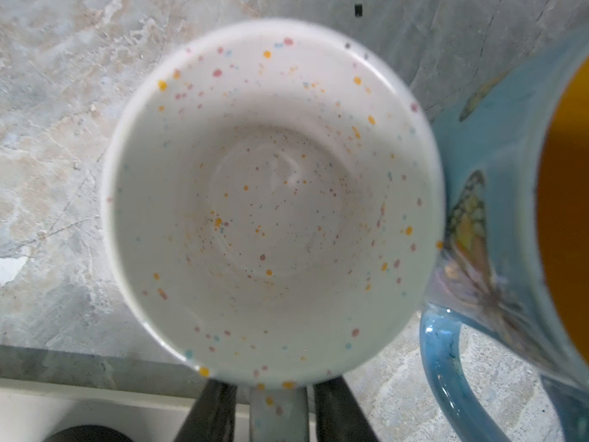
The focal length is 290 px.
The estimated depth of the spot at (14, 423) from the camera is 16 cm.
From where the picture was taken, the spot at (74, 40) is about 15 cm away.
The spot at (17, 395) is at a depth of 16 cm.
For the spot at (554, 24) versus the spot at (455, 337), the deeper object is the spot at (554, 24).
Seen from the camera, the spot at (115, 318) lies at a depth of 16 cm.
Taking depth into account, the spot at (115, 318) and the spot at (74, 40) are 15 cm apart.
